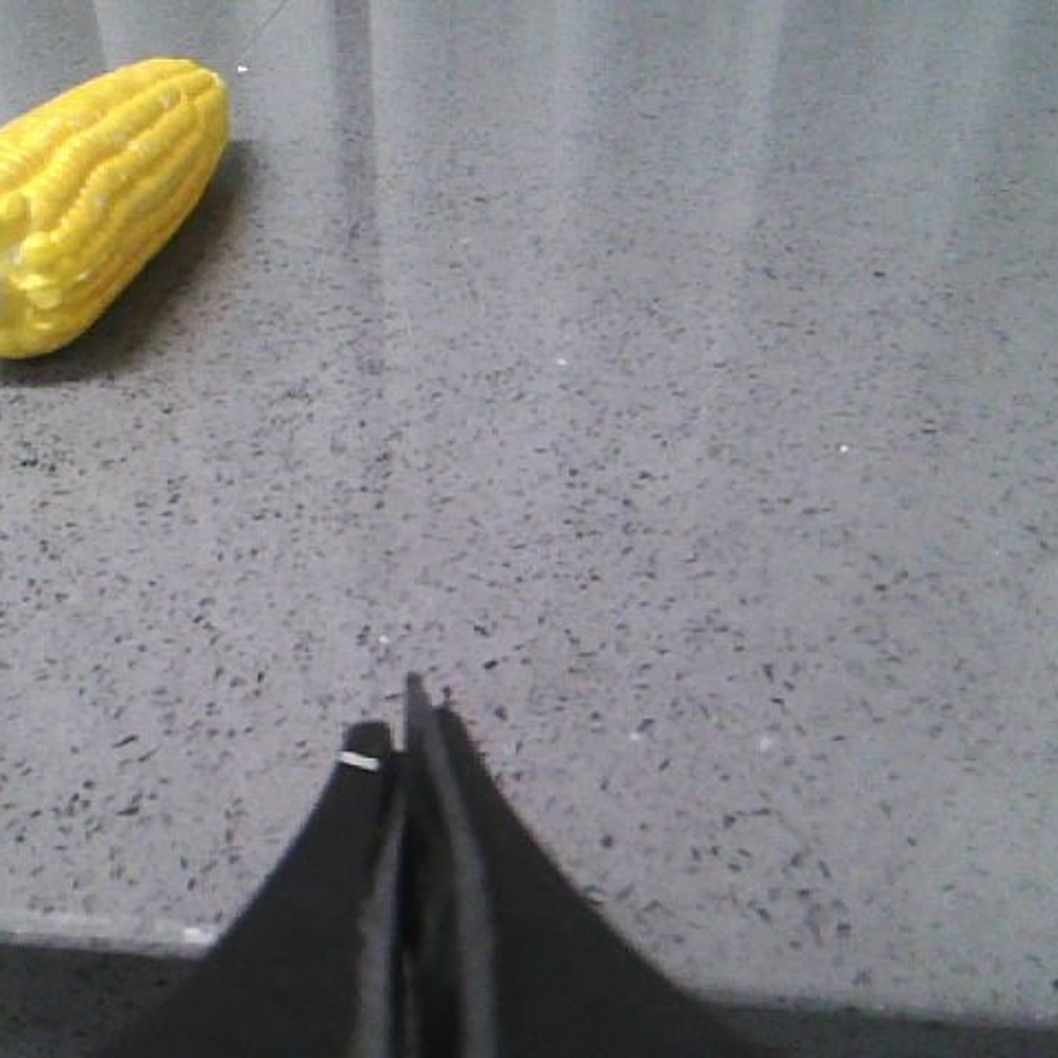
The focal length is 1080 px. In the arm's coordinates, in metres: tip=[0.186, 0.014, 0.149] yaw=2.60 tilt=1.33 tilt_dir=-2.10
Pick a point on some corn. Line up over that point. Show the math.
Corn: at (31, 230)
Going straight down, the gripper lands at: (438, 1014)
Gap right in the image ≈ -0.085 m
Gap up in the image ≈ 0.167 m
Image right, in the arm's axes = (cos(yaw), sin(yaw)) = (cos(2.60), sin(2.60)) = (-0.857, 0.516)
Image up, in the arm's axes = (-sin(yaw), cos(yaw)) = (-0.516, -0.857)
Move = gap right × image right + gap up × image up = -0.085 × (-0.857, 0.516) + 0.167 × (-0.516, -0.857) = (-0.013, -0.187) m
Goal = tip + move = (0.186, 0.014) + (-0.013, -0.187) = (0.173, -0.173) m
Length of the move = √((-0.013)² + (-0.187)²) = 0.187 m
Lined up before the move (within 0.02 m)? 0.187 ≥ 0.02, so no
